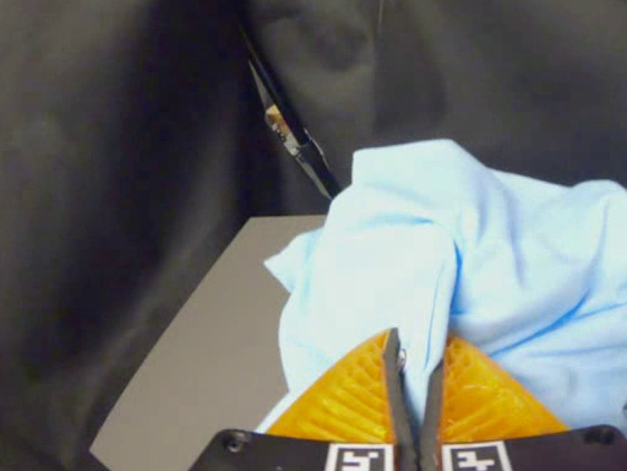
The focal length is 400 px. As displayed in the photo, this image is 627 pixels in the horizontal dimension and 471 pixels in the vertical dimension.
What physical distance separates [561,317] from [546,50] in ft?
1.001

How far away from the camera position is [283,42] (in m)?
0.385

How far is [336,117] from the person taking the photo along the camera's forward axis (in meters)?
0.435

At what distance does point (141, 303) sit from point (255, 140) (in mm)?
229

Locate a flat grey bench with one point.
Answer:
[206,357]

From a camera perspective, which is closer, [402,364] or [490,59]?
[402,364]

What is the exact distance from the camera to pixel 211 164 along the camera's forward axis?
1.281ft

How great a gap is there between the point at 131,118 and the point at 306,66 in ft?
0.652

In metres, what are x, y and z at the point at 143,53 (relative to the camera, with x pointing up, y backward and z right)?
(0.172, -0.304, -0.165)

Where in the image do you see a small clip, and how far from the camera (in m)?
(285,130), 0.451 m

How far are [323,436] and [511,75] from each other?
1.255 feet

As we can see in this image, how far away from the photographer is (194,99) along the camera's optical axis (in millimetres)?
361

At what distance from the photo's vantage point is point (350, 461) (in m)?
0.068

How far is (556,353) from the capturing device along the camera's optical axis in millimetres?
119

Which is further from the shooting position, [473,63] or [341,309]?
[473,63]

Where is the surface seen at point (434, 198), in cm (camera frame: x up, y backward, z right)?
(1.7, -16.1, 5.0)

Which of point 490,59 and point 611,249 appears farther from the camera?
point 490,59

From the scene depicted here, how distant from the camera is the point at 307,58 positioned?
39.1 centimetres

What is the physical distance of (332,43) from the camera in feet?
1.213
